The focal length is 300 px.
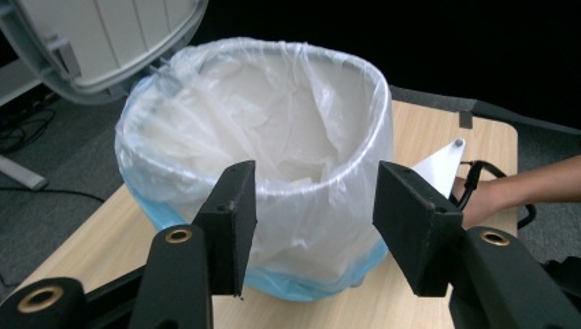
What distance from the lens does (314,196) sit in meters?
0.18

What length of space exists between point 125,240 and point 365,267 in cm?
36.6

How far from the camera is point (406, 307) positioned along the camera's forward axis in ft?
1.16

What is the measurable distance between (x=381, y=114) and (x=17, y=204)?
1833 mm

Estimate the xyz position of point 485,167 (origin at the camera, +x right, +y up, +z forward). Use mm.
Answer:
(252, -4, 381)

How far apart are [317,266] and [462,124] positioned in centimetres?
46.7

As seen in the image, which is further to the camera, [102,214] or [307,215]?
[102,214]

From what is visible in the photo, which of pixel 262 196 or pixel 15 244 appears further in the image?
pixel 15 244

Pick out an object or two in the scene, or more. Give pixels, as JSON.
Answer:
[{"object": "clear plastic bag", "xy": [274, 124]}]

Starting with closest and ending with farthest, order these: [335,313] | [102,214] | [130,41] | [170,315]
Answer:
[170,315] → [130,41] → [335,313] → [102,214]

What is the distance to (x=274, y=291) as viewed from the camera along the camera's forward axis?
243 millimetres

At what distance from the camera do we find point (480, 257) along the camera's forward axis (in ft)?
0.20

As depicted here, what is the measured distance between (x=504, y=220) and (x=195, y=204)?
42.6 centimetres

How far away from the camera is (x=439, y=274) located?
7.6 centimetres

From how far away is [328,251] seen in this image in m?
0.21

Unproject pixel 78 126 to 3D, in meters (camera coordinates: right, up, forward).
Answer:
(-1.270, 0.227, 1.771)

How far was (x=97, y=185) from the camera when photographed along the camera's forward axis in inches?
57.10

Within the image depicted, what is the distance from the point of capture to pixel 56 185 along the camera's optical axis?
4.833ft
